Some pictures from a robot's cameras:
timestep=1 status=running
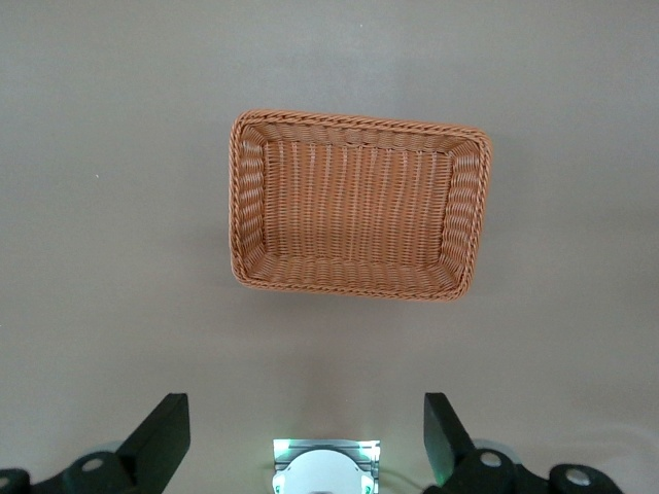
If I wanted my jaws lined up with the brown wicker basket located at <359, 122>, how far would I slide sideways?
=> right by 4.4cm
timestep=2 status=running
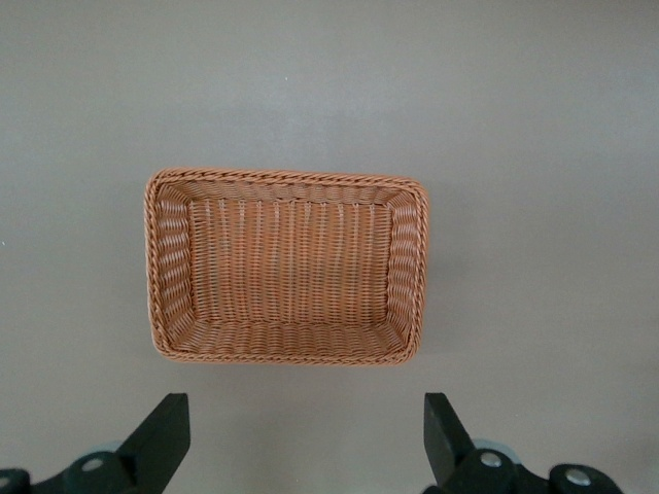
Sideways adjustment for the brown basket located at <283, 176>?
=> left by 4.9cm
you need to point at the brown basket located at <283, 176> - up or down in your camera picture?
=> up
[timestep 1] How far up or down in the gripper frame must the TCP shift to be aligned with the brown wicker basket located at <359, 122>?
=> up by 19.5cm
